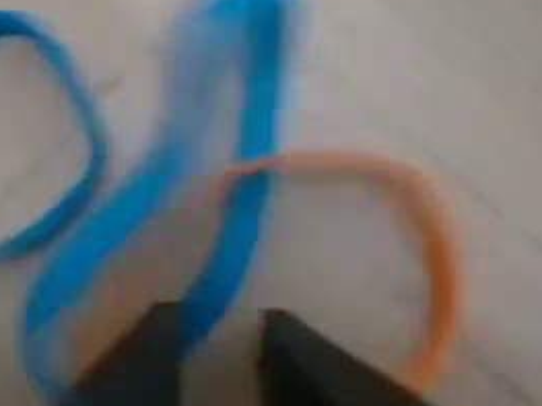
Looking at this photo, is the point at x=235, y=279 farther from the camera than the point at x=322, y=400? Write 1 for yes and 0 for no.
1
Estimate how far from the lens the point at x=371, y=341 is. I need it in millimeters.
about 107 millimetres
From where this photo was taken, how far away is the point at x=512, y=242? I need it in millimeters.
about 111 millimetres
